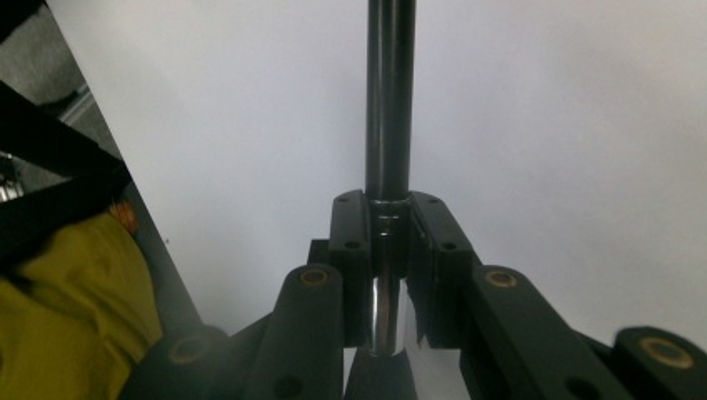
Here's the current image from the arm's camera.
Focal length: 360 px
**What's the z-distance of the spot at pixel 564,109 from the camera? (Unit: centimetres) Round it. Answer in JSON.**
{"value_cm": 15}

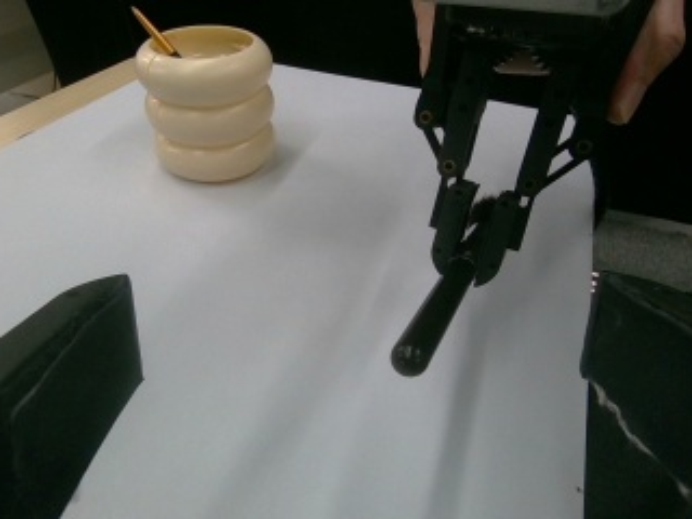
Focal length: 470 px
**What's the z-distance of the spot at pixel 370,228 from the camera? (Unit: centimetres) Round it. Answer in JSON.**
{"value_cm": 35}

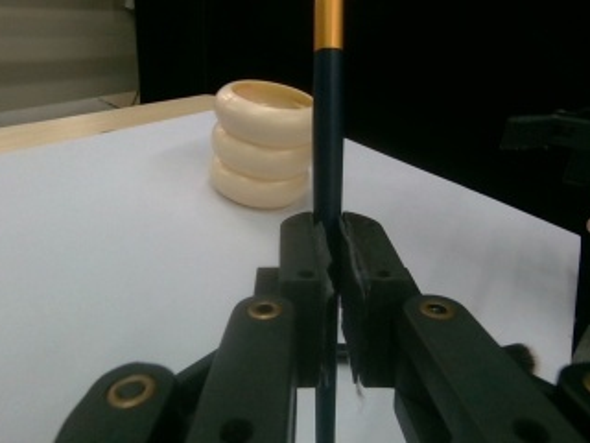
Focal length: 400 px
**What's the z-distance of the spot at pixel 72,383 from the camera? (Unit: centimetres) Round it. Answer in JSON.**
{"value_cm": 21}

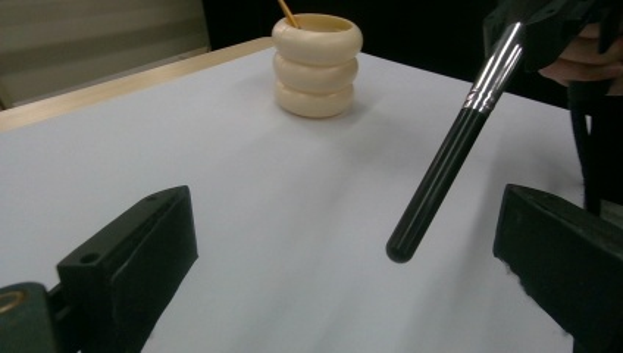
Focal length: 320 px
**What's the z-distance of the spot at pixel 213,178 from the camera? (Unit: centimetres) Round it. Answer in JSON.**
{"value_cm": 29}

